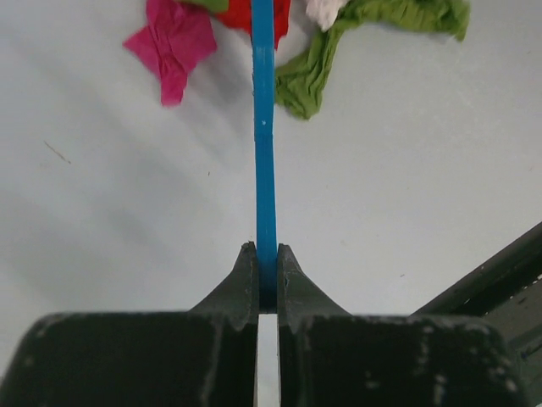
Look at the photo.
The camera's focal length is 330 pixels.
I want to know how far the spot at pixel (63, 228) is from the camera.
0.287 m.

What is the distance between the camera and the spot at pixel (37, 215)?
0.284 m.

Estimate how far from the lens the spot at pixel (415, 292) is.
0.294 m.

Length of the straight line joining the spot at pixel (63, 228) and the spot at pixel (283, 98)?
0.219 m.

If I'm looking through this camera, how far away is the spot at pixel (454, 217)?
0.269 m.

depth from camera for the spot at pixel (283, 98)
0.238 m.

